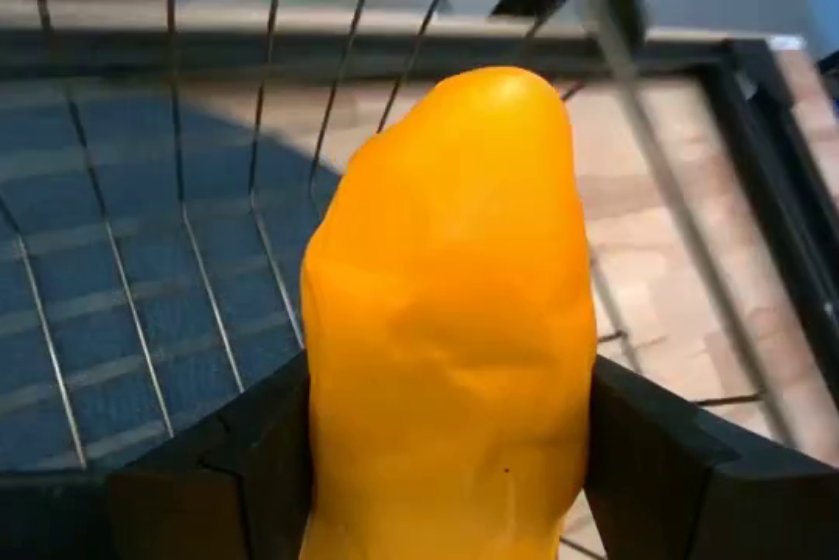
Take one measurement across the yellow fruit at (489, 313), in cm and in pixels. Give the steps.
Actual span ≈ 4.9 cm
Endpoints: (303, 312), (592, 314)
Span in pixels = sqrt((592 - 303)^2 + (314 - 312)^2) = 289 px
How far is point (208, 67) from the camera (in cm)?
22.4
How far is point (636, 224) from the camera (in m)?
0.322
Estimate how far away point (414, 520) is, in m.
0.082
